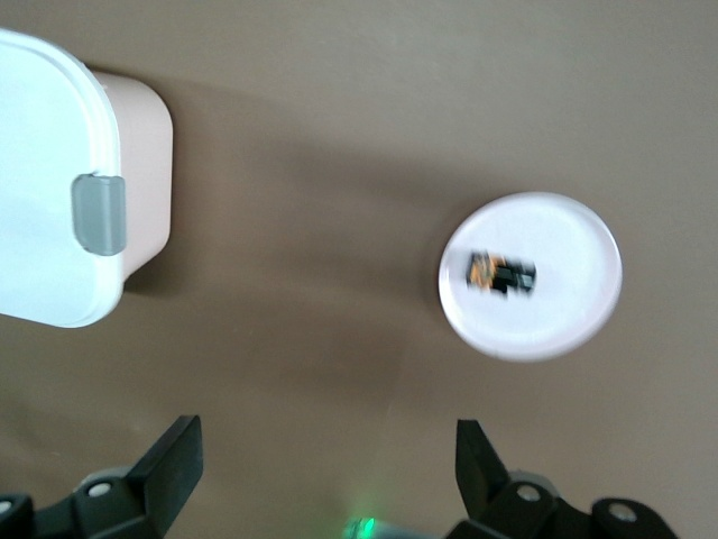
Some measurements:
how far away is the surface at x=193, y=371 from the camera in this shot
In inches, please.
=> 22.9 in.
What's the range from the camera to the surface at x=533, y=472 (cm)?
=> 56.9 cm.
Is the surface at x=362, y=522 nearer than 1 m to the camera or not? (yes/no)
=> Yes.
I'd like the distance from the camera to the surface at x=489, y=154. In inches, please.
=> 17.2 in.
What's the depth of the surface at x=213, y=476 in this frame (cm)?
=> 64.7 cm.
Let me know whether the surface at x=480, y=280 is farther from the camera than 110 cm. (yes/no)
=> No.
